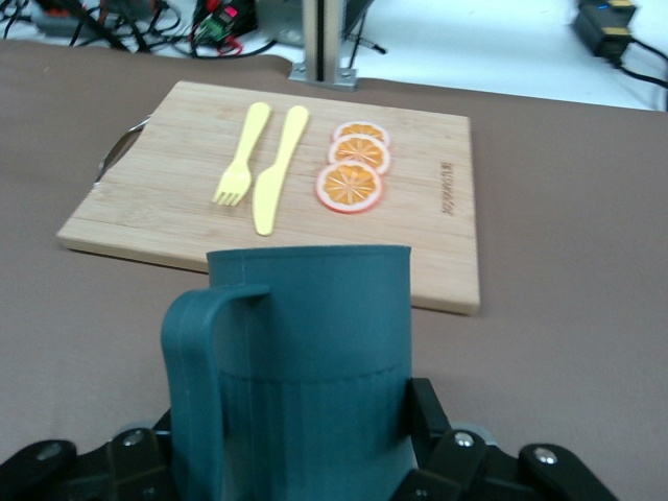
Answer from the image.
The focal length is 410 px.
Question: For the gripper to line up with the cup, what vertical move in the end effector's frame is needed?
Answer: 3.8 centimetres up.

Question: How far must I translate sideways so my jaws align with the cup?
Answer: 0.4 centimetres to the left.

